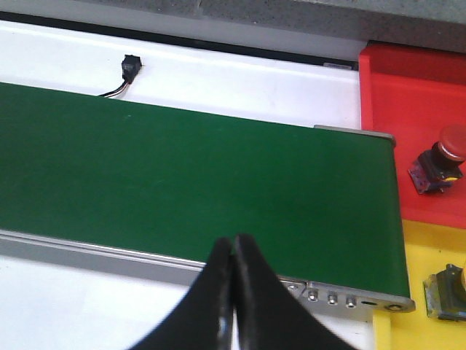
| TCP to the yellow tray at x=434, y=246 along tool axis | 0.207 m |
| forward distance from the jaw tips along the gripper's pointing direction to the red button at x=452, y=134 | 0.232 m |
| lateral correction for the yellow tray at x=434, y=246 | right 0.194 m |
